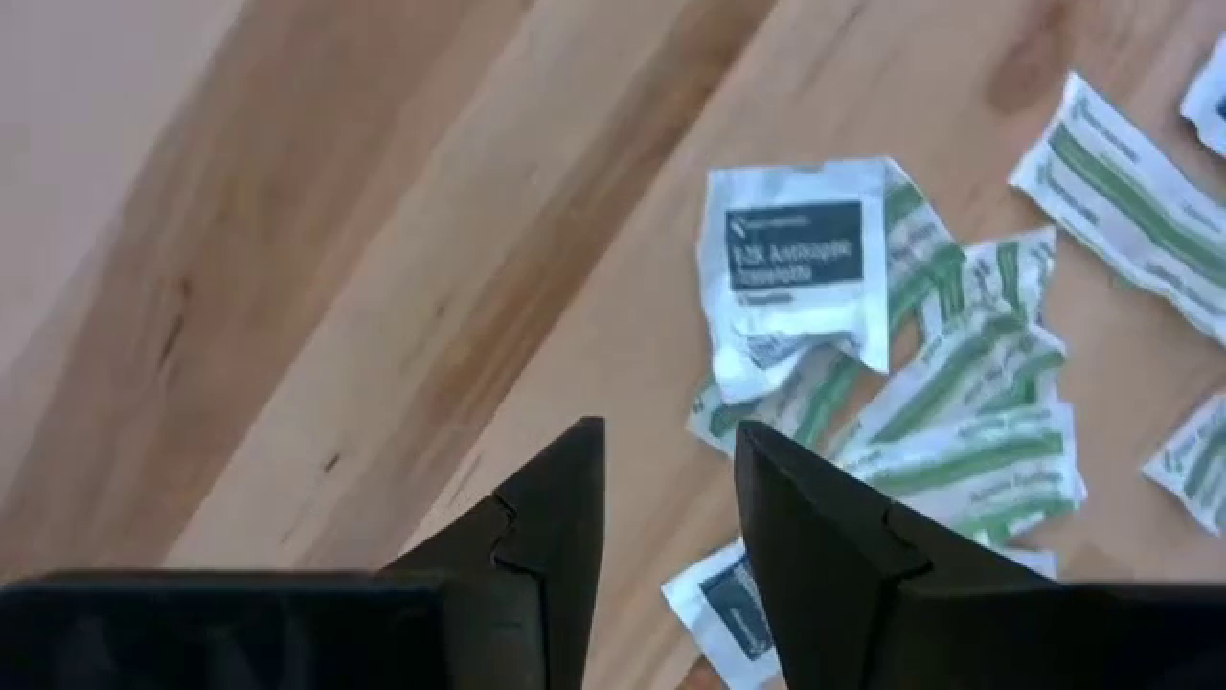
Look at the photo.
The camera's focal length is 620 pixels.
Prompt: If every pixel's x were replaced by width minus x, which side would the green strip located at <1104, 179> land on, left or right?
Response: left

Prompt: If this photo were printed on clear film and viewed from the front, would the square packet located at <794, 286> be on the right or left of the green strip?
Response: left

